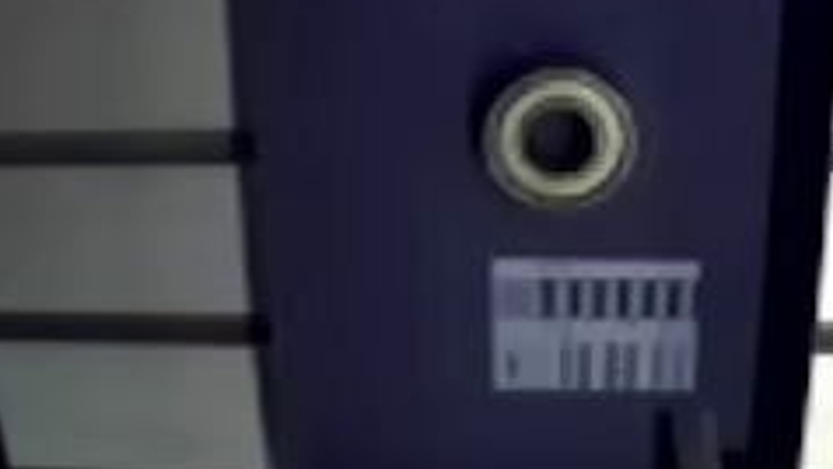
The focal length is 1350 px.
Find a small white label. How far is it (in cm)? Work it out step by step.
Pixel: (596, 316)
Opposite edges: (495, 325), (694, 325)
Span in pixels = 694 - 495 = 199 px
Actual span ≈ 4.9 cm
Depth = focal length × actual span / span in pixels = 1350 × 4.9 / 199 = 33.2 cm
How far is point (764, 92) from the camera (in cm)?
30.6
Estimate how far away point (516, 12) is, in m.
0.30
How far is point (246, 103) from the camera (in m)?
0.31
